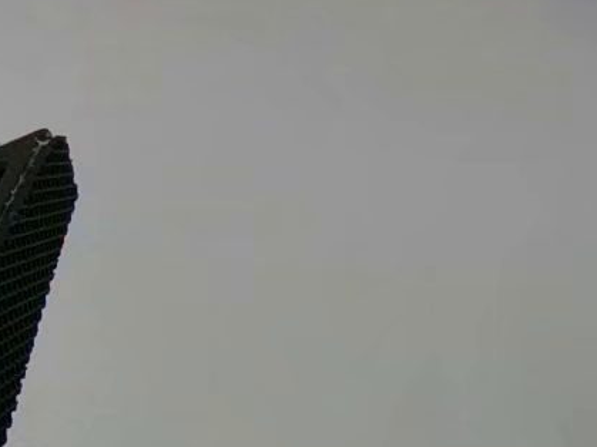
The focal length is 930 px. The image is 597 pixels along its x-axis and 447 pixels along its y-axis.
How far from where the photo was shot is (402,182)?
350 mm

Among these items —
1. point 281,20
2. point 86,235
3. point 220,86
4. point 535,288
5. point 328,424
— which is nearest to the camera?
point 328,424

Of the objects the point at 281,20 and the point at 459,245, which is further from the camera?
the point at 281,20

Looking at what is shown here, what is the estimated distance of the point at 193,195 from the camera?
353 millimetres

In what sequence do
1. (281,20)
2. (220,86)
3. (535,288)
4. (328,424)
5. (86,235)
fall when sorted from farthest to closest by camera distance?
(281,20)
(220,86)
(86,235)
(535,288)
(328,424)

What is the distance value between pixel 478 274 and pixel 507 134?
0.273ft

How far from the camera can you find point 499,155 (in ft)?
1.18

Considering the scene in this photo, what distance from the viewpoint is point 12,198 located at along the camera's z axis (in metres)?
0.11

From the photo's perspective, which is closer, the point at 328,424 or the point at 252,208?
the point at 328,424

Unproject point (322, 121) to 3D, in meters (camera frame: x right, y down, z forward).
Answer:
(0.011, -0.042, 0.385)

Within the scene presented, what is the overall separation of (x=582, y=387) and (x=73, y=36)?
0.30 metres

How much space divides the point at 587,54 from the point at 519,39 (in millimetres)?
33

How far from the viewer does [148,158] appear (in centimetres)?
37.3

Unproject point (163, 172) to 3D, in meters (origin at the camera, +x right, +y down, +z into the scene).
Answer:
(-0.052, -0.020, 0.366)

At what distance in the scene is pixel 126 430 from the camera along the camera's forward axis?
0.27m

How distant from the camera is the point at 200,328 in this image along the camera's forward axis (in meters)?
0.30

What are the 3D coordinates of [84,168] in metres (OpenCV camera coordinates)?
(-0.084, -0.022, 0.371)

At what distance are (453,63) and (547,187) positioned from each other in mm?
97

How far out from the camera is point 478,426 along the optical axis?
262 mm

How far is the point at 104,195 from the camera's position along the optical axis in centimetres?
35.7

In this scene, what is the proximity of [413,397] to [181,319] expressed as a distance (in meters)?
0.08

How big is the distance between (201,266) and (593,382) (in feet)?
0.44

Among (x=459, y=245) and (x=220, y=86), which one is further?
(x=220, y=86)
